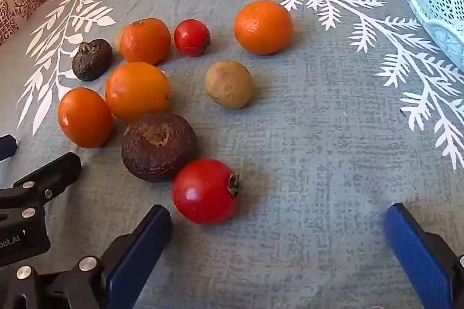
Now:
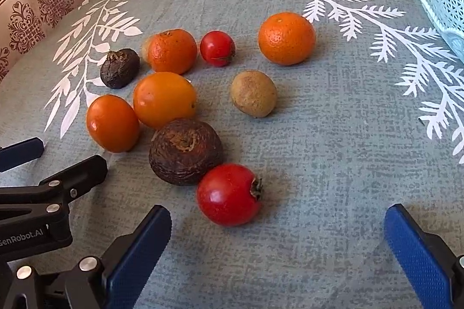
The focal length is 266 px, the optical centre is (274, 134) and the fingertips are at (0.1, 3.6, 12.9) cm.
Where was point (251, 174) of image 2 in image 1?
[228, 170]
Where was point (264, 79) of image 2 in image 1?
[240, 69]
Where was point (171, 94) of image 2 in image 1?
[144, 86]
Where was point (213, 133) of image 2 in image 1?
[188, 126]
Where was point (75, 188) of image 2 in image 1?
[50, 189]
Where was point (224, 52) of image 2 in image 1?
[198, 41]
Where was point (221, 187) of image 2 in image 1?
[198, 184]
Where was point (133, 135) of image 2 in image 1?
[106, 129]
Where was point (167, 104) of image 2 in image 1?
[140, 97]
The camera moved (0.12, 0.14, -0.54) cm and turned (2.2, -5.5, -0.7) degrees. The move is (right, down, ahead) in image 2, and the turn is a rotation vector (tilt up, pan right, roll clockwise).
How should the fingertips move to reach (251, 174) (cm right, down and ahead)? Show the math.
In image 1: (228, 170)
Lens distortion: small
With the camera's turn undone = (228, 170) rotated by (-2.2, 5.5, 0.7) degrees = (253, 180)
Parallax in y = 180 - 174 = 6 px, too small to triangulate
Depth by eye ≈ 11.3 cm
Right of the camera = (x - centre x) · depth / focal length = (251 - 274) · 11.3 / 266 = -1.0 cm
Down from the camera = (y - centre y) · depth / focal length = (174 - 134) · 11.3 / 266 = 1.7 cm
Offset = (right, down, depth) - fingertips = (-1.0, 1.7, 11.3) - (0.1, 3.6, 12.9) = (-1.1, -1.9, -1.6) cm
If I closed now, would that point be between the fingertips? no
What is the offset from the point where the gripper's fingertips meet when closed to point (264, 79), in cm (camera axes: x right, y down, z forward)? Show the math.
In image 1: (240, 69)
Lens distortion: small
With the camera's turn undone = (240, 69) rotated by (-2.2, 5.5, 0.7) degrees = (267, 80)
Parallax in x = 267 - 264 = 3 px, too small to triangulate
Depth by eye ≈ 14.6 cm
Right of the camera = (x - centre x) · depth / focal length = (264 - 274) · 14.6 / 266 = -0.5 cm
Down from the camera = (y - centre y) · depth / focal length = (79 - 134) · 14.6 / 266 = -3.0 cm
Offset = (right, down, depth) - fingertips = (-0.5, -3.0, 14.6) - (0.1, 3.6, 12.9) = (-0.6, -6.6, 1.7) cm
If I closed now, would that point be between the fingertips? no
